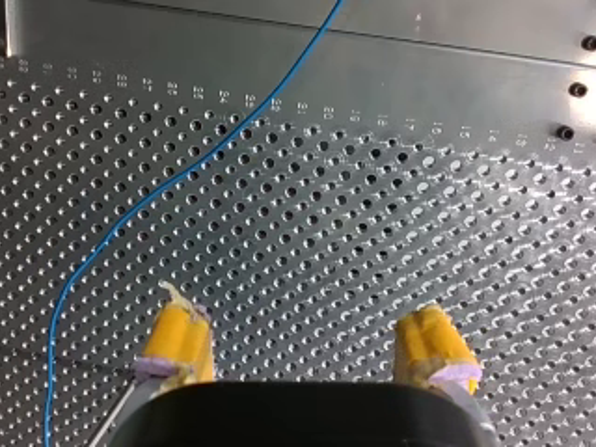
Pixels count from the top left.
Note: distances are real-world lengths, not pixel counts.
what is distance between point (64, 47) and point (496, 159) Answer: 13.1 inches
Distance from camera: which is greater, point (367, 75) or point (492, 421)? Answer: point (492, 421)
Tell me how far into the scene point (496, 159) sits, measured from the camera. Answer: 16.2 inches
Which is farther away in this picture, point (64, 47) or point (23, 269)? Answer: point (23, 269)
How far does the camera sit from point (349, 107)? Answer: 16.3 inches
